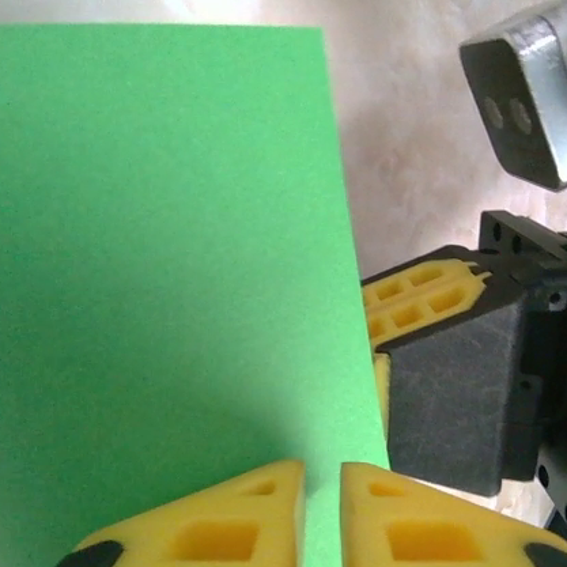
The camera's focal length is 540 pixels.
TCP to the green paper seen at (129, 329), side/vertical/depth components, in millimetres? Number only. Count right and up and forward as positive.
(-29, 33, -1)

